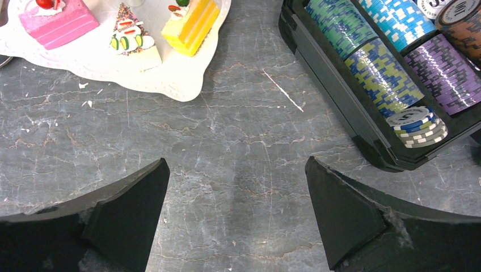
Rotating the image by a half turn, which half holds the pink cake located at (55, 28), right or left?
right
If a vertical crop line were drawn between the yellow cake located at (188, 26) and the pink cake located at (55, 28), which side, right or left, should you keep to retain the yellow cake located at (188, 26)?
right
